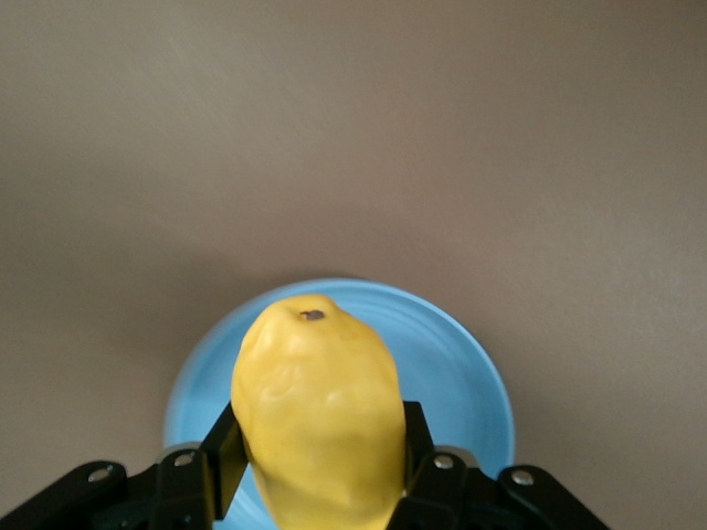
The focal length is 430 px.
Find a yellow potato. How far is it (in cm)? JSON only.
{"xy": [315, 410], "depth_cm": 12.8}
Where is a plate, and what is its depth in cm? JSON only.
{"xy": [454, 364], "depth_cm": 25.4}
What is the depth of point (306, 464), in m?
0.13
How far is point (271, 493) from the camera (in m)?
0.14
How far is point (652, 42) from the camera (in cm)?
24.7
